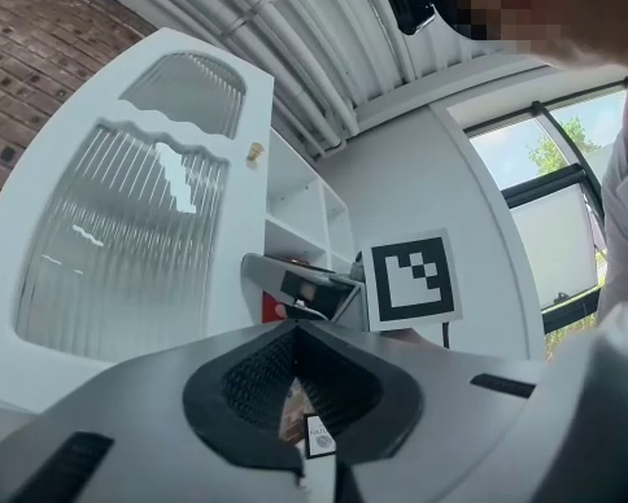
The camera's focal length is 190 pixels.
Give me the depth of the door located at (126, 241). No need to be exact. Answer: about 14 cm
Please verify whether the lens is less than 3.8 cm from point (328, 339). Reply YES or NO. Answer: NO
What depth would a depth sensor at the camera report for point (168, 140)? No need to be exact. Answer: about 17 cm
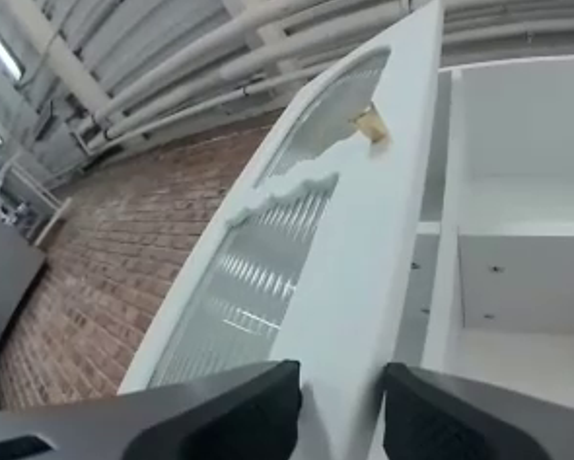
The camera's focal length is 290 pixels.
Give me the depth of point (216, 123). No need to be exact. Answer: about 170 cm
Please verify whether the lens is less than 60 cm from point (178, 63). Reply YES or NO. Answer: NO
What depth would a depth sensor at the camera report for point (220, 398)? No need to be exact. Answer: about 8 cm
